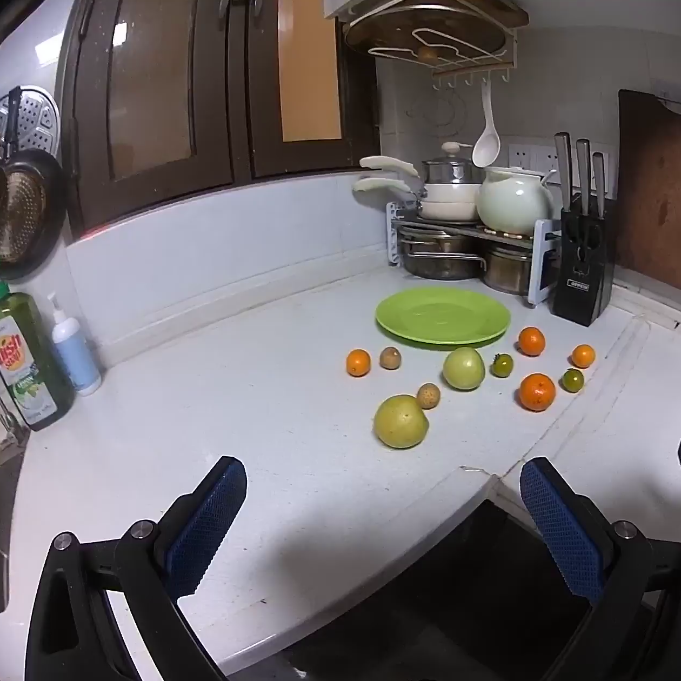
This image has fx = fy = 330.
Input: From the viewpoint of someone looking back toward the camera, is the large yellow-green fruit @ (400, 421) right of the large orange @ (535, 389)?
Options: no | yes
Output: yes
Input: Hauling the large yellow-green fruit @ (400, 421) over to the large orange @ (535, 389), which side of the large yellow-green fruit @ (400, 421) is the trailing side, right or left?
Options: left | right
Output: left
